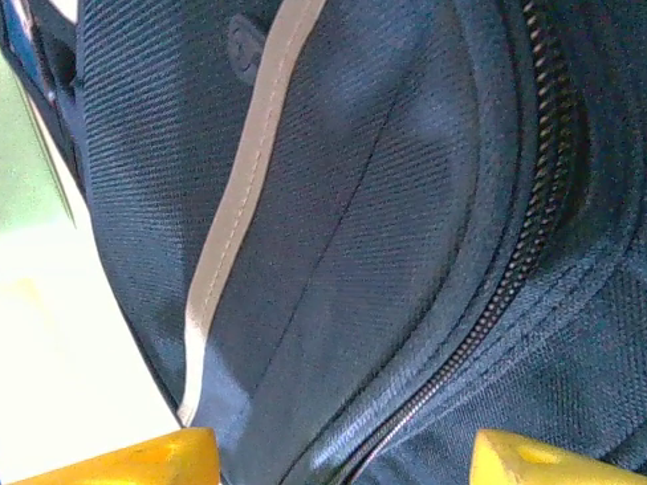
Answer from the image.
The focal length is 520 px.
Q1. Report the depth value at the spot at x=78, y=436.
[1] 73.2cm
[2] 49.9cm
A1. [1] 73.2cm

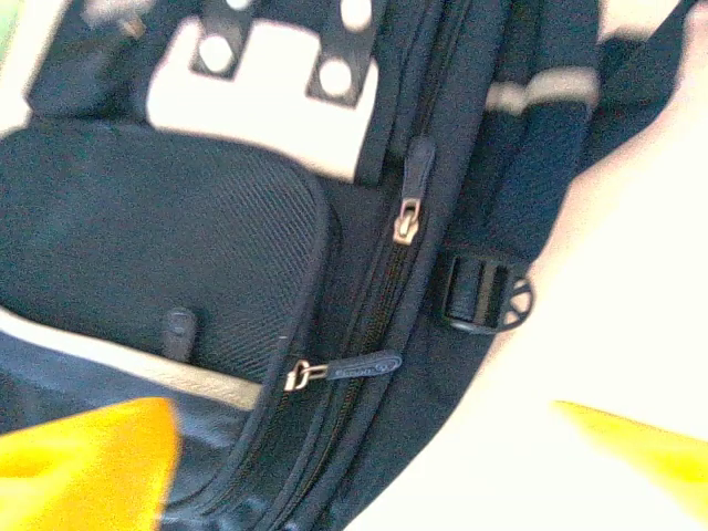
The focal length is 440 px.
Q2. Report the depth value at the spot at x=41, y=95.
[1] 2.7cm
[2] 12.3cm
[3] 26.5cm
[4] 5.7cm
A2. [3] 26.5cm

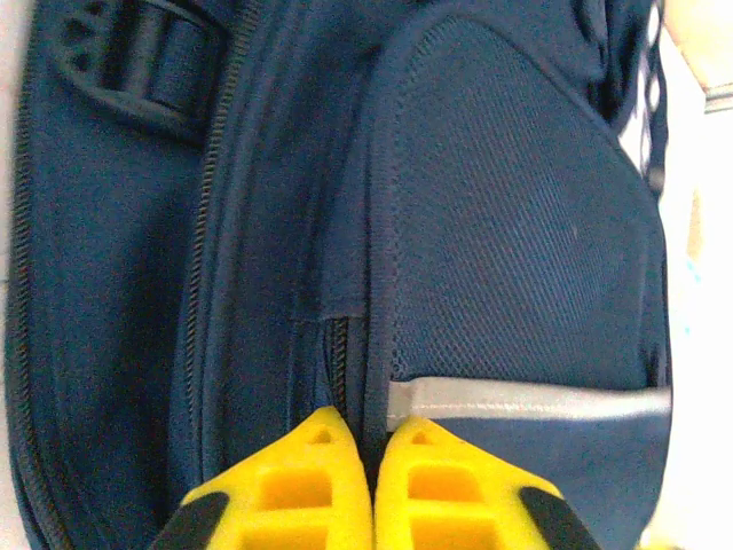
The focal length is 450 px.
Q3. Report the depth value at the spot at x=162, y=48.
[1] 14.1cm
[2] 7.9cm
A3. [1] 14.1cm

